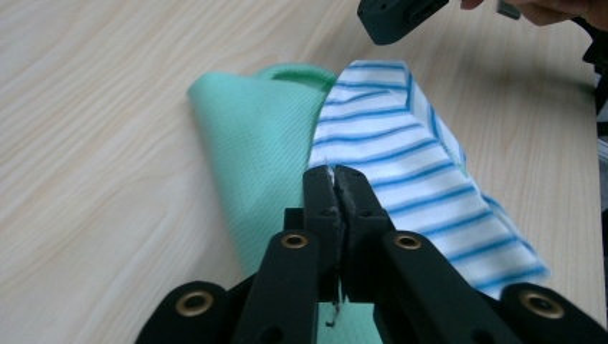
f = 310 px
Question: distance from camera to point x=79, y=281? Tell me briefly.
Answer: About 134 millimetres.

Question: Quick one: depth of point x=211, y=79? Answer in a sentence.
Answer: I'd say 167 millimetres.

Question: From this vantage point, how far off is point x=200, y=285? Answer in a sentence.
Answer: That's 61 millimetres.

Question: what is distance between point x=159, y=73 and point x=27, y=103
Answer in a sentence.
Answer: They're about 71 millimetres apart.

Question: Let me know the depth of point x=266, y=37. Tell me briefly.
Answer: Estimated at 225 millimetres.

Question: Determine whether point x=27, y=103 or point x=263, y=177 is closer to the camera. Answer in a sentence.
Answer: I'd say point x=263, y=177.

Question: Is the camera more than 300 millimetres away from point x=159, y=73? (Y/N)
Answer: N

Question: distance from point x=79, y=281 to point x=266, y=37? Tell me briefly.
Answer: roughly 185 millimetres

